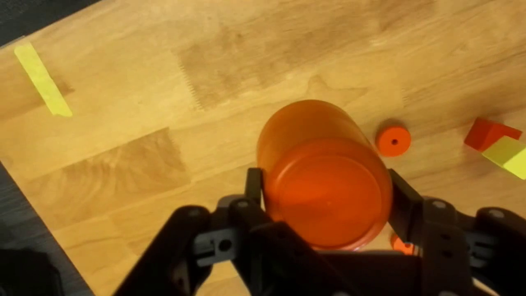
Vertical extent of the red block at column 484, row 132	1.2 inches.
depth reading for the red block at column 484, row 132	12.6 inches.
